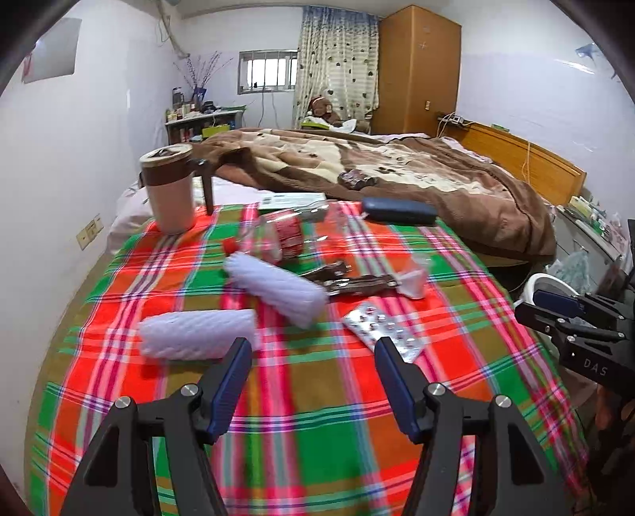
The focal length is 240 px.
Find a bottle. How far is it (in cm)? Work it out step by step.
Position in the image: (281, 235)
Edge pixels: (282, 210), (285, 260)
Size in the image = sqrt((285 - 282)**2 + (260 - 210)**2) = 50 px
Actual size ~ 5.8 cm
Distance = focal length * actual size / size in the image = 240 * 5.8 / 50 = 27.8 cm
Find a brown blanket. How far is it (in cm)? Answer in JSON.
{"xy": [497, 214], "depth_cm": 68.7}
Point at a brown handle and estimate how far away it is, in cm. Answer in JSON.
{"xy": [201, 167], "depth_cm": 29.6}
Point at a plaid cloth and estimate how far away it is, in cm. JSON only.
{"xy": [314, 439], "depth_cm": 14.3}
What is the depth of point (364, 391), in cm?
17.4
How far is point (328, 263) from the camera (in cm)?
29.5
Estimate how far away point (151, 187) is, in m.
0.28
